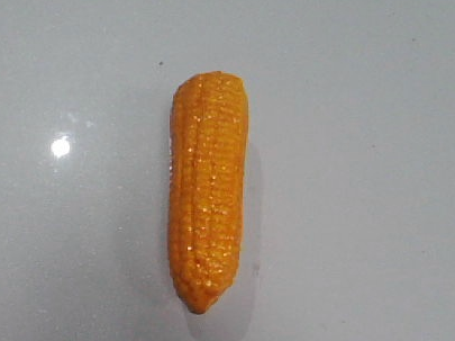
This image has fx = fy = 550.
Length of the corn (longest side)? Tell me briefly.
around 13.1 cm
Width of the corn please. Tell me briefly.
The corn: about 3.7 cm.
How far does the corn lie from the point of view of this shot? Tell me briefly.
The camera is 29.4 cm from the corn.
